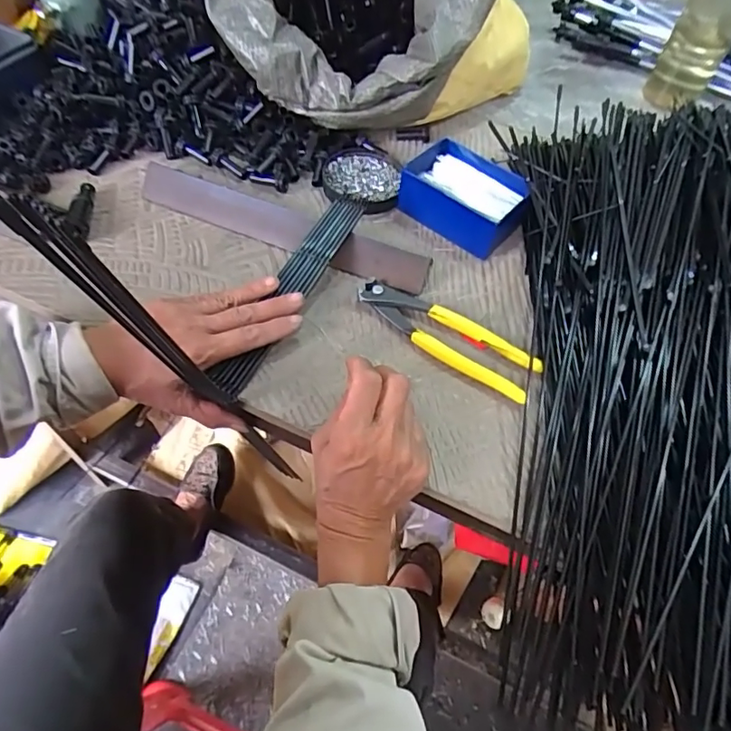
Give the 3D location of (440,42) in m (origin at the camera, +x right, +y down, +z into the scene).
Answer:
(0.071, -0.306, 0.504)

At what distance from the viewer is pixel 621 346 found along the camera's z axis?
0.406 metres

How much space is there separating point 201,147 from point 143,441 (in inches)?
36.04

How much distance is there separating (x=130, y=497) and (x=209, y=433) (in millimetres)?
518

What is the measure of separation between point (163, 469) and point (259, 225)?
2.469 ft

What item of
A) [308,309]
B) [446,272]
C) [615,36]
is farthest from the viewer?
[615,36]

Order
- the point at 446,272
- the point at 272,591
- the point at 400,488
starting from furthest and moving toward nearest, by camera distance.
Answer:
the point at 272,591 → the point at 446,272 → the point at 400,488

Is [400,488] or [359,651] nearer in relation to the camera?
[359,651]

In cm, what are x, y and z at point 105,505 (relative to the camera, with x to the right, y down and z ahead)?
(-27.2, 14.6, 55.6)

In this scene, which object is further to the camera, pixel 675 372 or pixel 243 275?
pixel 243 275

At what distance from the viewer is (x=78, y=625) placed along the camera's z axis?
1.572 ft

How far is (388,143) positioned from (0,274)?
415mm

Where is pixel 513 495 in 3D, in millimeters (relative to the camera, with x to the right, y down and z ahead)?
(105, 92, 377)

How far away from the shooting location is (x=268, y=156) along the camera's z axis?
53.8 centimetres

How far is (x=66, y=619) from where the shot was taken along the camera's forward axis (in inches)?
18.96

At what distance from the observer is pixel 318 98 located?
0.552 metres

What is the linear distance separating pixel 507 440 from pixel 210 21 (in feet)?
1.665

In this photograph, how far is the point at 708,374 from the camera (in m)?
0.371

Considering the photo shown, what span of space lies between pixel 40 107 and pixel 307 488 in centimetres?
80.8

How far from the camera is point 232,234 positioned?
50.2 centimetres

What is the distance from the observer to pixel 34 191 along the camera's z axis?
1.695 feet

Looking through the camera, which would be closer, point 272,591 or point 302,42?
point 302,42

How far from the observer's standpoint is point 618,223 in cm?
46.0
